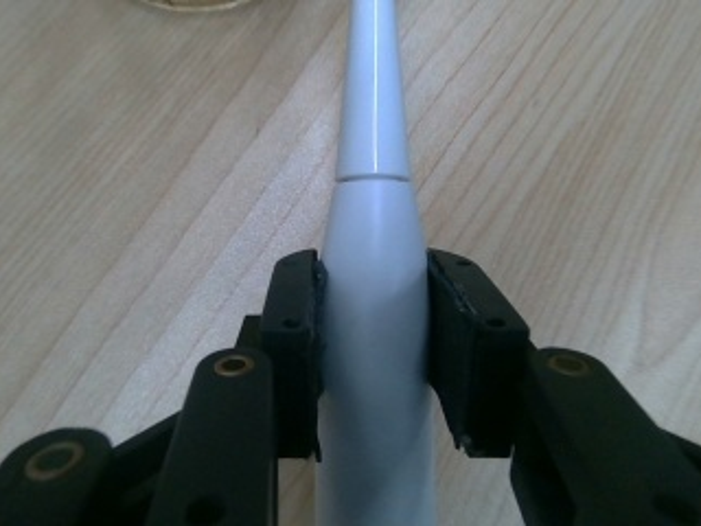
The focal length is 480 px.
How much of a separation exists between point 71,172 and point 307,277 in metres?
0.08

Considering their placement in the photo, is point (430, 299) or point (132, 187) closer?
point (430, 299)

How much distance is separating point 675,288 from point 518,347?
0.281 feet

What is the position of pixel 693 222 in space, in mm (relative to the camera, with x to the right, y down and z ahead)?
(94, -11, 136)

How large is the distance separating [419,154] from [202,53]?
0.216 feet

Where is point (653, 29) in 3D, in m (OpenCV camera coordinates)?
(0.086, -0.067, 0.140)

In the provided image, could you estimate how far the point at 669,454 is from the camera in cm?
5.5

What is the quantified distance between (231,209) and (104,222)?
34mm

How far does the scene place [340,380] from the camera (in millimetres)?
91

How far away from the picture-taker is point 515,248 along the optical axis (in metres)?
0.13

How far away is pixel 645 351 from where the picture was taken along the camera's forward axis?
13.1 centimetres

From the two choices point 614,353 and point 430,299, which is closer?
point 430,299

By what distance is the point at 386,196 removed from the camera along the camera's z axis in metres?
0.10

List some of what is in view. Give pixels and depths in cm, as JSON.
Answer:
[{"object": "white toothbrush", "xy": [373, 296], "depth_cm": 9.2}]

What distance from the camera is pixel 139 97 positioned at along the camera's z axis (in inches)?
4.95

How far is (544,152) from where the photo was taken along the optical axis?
5.27 inches

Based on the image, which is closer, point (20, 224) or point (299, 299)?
point (299, 299)

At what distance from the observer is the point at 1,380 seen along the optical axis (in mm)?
116
